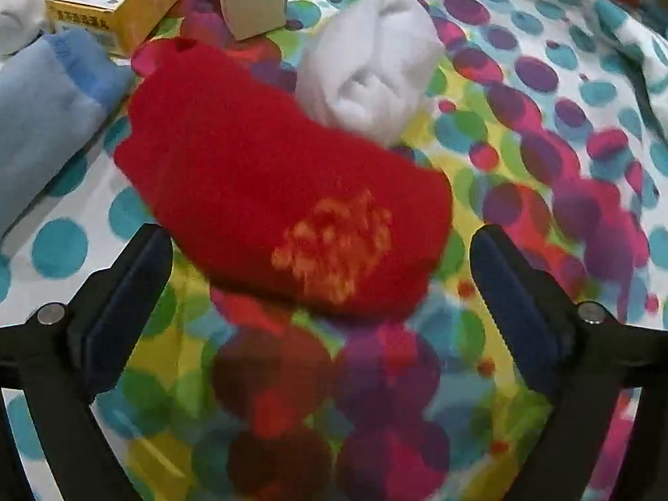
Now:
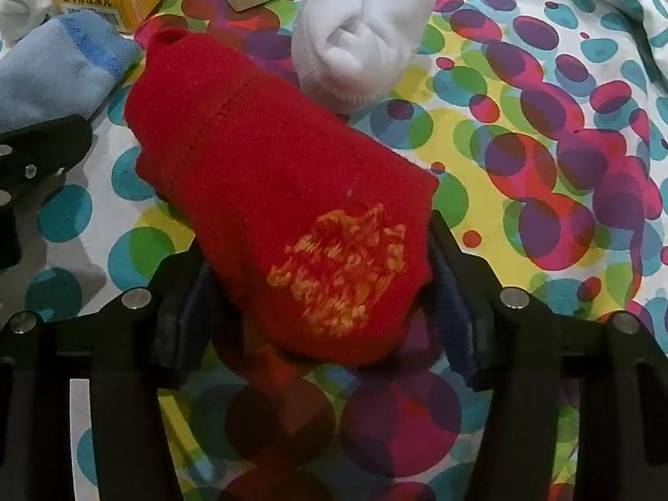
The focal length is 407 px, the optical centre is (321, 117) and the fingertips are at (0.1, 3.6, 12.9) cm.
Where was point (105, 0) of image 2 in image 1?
[101, 23]
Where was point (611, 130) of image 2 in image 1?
[605, 180]
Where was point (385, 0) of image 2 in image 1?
[396, 50]
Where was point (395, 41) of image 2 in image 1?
[404, 91]
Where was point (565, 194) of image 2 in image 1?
[558, 245]
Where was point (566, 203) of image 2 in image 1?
[558, 254]
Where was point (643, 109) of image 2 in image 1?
[638, 158]
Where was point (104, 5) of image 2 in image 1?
[100, 27]
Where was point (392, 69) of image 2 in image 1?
[399, 120]
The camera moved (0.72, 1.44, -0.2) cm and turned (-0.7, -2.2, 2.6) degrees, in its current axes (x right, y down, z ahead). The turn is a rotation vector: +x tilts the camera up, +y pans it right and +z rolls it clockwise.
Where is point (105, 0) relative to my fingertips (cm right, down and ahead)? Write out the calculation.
Match in image 1: (101, 23)
Lens distortion: too large to triangulate
Depth ≈ 17.0 cm
Right of the camera ≈ -10.4 cm
Down from the camera ≈ -5.6 cm
From the fingertips = (right, down, depth) − fingertips = (-10.4, -5.6, 17.0) − (0.1, 3.6, 12.9) = (-10.5, -9.2, 4.1) cm
Between the fingers? no
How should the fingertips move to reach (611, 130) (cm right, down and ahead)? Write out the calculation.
Match in image 1: (605, 180)
Lens distortion: too large to triangulate
Depth ≈ 14.3 cm
Right of the camera ≈ 12.5 cm
Down from the camera ≈ 0.6 cm
From the fingertips = (right, down, depth) − fingertips = (12.5, 0.6, 14.3) − (0.1, 3.6, 12.9) = (12.4, -3.0, 1.4) cm
Between the fingers? no
